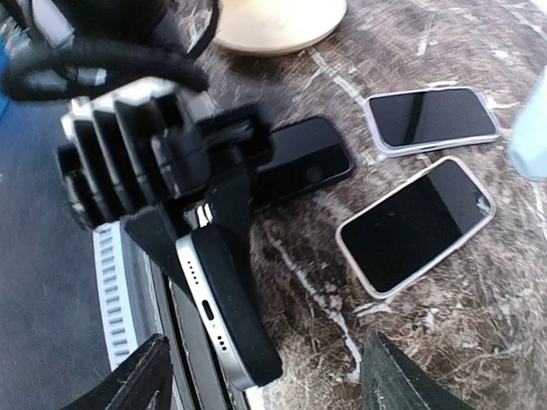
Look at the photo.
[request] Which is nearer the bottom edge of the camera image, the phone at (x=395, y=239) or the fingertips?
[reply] The fingertips are nearer the bottom of the camera image than the phone at (x=395, y=239).
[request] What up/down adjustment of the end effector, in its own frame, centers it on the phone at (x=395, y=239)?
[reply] You'd move 53 mm down.
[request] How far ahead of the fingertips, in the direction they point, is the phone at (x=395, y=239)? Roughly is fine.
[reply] Something like 144 mm.
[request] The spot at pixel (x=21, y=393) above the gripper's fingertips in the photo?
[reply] No.
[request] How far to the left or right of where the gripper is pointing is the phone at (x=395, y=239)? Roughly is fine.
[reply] That's 109 mm to the right.
